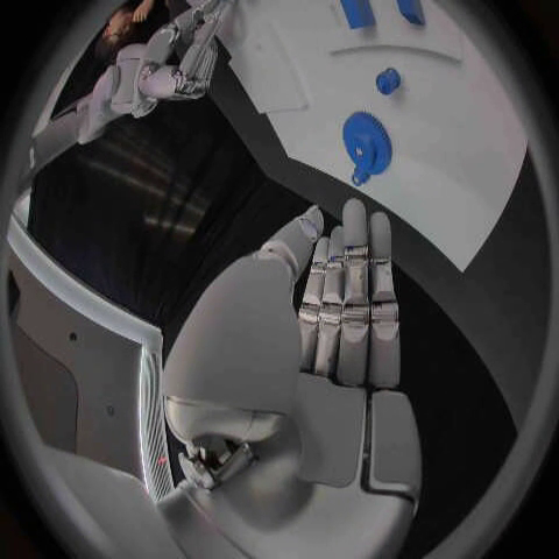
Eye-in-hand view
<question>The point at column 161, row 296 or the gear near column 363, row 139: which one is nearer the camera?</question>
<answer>the gear near column 363, row 139</answer>
